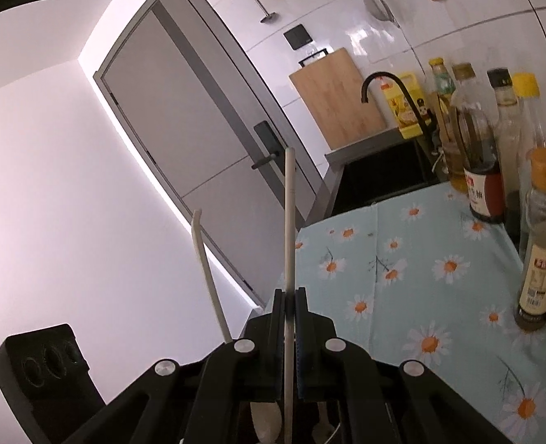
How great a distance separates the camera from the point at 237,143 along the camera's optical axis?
3.915ft

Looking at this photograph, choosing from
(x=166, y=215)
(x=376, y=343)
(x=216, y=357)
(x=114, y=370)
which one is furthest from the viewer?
(x=166, y=215)

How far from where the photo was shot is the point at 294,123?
1.027 m

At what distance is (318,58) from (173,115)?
0.814 meters

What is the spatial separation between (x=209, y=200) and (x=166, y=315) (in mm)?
741

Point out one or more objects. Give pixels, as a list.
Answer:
- chopstick (288, 274)

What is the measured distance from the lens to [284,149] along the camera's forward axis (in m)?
1.129

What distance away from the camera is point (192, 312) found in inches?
58.95

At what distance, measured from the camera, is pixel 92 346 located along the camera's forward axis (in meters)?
0.923

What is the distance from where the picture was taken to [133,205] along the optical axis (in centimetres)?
136.1

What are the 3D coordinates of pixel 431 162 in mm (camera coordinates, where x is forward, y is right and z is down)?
(584, 433, -170)

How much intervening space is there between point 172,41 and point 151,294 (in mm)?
1377

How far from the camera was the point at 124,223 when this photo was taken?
128.9cm

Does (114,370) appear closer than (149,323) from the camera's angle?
Yes

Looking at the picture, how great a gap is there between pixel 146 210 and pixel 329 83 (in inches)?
48.68

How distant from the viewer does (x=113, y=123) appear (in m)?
1.326

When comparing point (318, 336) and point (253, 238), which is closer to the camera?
point (318, 336)

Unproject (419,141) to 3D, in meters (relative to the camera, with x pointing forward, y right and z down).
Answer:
(0.745, 0.505, -0.289)
